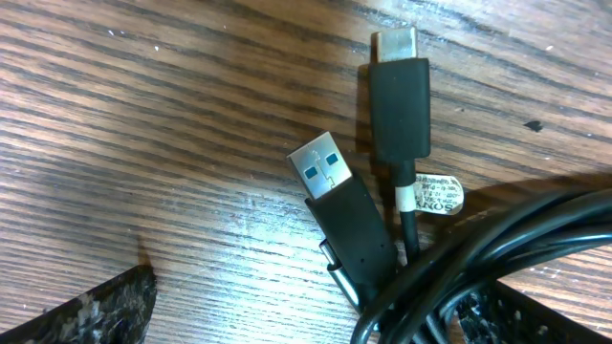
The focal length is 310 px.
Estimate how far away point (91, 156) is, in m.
0.080
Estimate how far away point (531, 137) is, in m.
0.076
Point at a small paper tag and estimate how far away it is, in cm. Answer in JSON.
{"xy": [438, 189], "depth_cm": 8.1}
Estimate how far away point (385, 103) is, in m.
0.069
